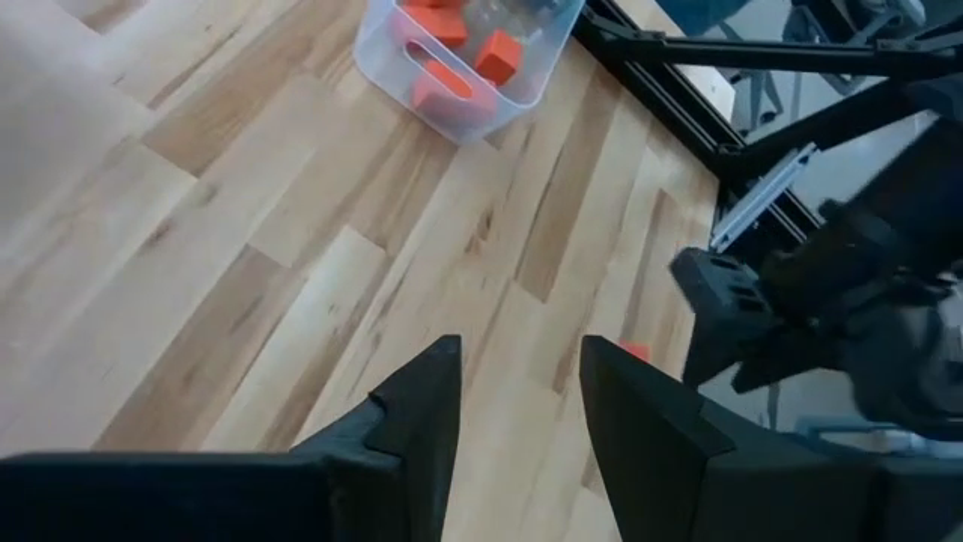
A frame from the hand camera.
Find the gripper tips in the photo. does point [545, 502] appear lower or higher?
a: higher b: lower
b: lower
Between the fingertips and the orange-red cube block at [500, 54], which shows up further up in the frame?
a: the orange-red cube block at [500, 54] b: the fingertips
a: the orange-red cube block at [500, 54]
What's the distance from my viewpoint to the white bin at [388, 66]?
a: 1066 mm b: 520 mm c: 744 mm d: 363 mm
d: 363 mm
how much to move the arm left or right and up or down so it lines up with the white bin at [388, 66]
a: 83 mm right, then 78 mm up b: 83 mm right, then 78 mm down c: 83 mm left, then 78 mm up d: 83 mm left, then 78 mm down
c: 83 mm left, then 78 mm up
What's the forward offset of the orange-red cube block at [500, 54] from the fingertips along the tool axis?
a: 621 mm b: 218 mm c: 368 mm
c: 368 mm
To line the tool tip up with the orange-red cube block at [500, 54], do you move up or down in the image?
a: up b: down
a: up
